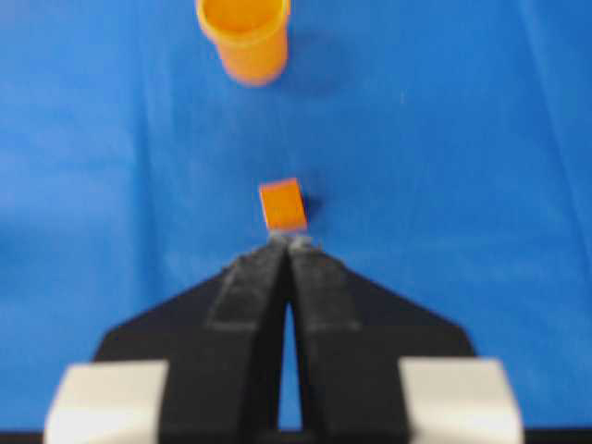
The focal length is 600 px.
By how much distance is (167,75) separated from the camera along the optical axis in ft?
1.441

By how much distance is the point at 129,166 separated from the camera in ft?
1.375

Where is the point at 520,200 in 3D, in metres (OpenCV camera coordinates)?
(0.149, -0.020, 0.393)

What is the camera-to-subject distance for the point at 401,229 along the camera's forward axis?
392mm

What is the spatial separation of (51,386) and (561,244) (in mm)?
335

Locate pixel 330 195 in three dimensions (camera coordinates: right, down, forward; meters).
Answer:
(0.026, -0.023, 0.402)

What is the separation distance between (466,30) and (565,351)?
0.232 m

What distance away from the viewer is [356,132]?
0.415 meters

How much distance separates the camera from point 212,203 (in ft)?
1.333

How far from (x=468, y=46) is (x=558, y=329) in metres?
0.205

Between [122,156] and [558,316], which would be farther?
[122,156]

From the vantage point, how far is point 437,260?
1.262 feet

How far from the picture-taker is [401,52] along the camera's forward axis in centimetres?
43.2

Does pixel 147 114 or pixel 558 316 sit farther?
pixel 147 114

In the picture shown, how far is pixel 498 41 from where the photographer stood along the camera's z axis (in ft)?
1.406

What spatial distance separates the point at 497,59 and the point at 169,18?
242 mm

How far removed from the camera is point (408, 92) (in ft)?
1.384

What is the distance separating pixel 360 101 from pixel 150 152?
0.152 m

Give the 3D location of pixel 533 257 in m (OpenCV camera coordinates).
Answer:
(0.153, 0.017, 0.381)

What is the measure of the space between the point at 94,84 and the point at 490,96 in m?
0.284
